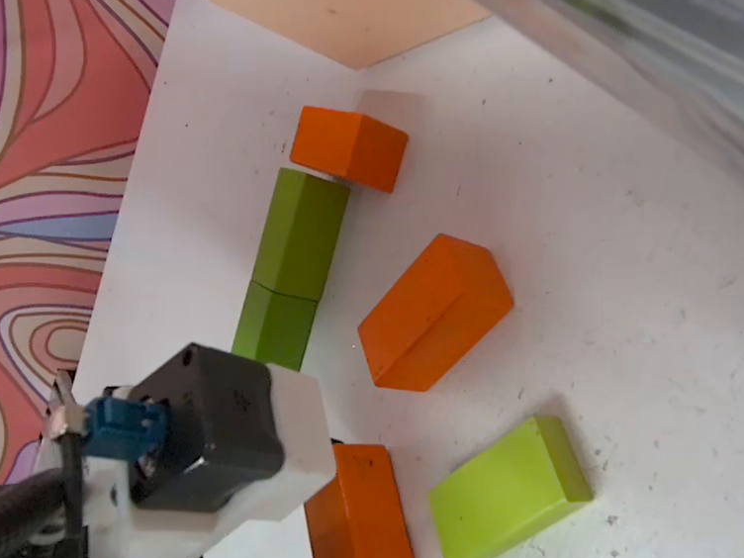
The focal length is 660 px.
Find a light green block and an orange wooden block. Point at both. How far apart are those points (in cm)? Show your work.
Light green block: at (515, 487), depth ≈ 23.0 cm
Orange wooden block: at (357, 523), depth ≈ 27.0 cm
Gap across the image ≈ 6.4 cm
Depth gap = 27.0 − 23.0 = 4.0 cm
Distance = √(gap across the image² + depth gap²) = √(6.4² + 4.0²) = 7.5 cm
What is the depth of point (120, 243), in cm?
65.2
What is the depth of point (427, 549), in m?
0.28
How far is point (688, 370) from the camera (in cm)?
20.7
